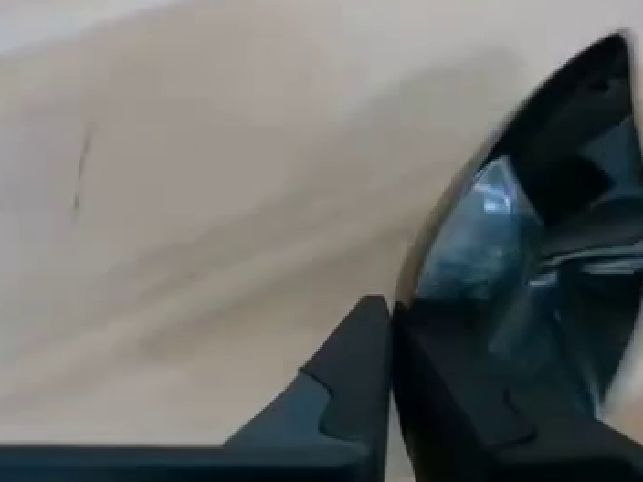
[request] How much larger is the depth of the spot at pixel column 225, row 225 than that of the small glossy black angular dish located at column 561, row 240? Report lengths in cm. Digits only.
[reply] 3
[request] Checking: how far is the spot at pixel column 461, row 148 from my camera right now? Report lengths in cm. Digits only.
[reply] 15
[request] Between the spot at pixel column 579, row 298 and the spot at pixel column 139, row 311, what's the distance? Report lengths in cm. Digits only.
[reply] 9
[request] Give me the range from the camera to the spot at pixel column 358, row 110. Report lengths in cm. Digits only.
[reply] 14
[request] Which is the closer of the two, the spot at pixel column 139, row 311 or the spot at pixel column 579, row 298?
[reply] spot at pixel column 579, row 298
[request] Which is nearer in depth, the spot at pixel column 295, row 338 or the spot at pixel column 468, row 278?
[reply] spot at pixel column 468, row 278
